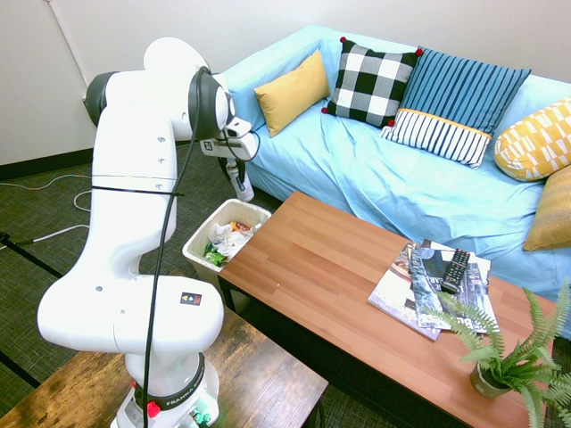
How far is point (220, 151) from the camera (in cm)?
111.3
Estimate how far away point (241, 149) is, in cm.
106.6
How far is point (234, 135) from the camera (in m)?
1.026
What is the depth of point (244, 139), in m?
1.031
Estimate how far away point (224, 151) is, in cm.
110.6
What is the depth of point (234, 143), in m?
1.069
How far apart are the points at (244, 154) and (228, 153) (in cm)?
5.9
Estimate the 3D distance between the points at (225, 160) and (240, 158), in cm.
7.0
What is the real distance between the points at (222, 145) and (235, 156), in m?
0.053
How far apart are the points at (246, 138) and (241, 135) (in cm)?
2.2
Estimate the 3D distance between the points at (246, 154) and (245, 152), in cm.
0.6
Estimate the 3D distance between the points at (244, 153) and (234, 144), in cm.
4.2
